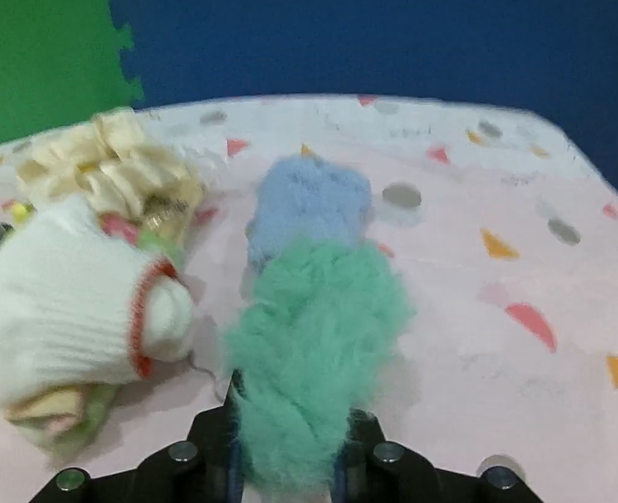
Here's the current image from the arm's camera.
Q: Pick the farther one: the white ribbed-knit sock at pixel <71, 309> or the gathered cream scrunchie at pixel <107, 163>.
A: The gathered cream scrunchie.
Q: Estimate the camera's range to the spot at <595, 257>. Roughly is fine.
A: 9 inches.
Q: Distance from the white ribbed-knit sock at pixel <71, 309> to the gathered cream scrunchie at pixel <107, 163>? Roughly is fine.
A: 4 inches.
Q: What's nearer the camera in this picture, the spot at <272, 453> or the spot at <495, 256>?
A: The spot at <272, 453>.
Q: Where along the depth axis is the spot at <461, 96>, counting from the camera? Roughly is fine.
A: 17 inches.
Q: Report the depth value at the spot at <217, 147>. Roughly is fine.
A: 13 inches.
